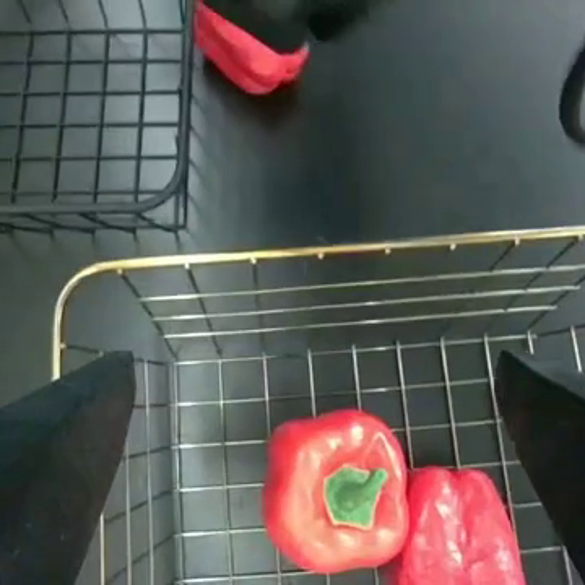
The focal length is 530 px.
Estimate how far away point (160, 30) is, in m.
0.39
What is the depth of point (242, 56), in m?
0.33
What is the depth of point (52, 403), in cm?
8.0
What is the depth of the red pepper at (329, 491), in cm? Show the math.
Real size: about 6.9 cm
Opposite edges: (263, 494), (404, 489)
Size in the image = sqrt((404 - 263)^2 + (494 - 489)^2) = 141 px
Distance from the camera = focal length * real size / size in the image = 530 * 6.9 / 141 = 25.9 cm
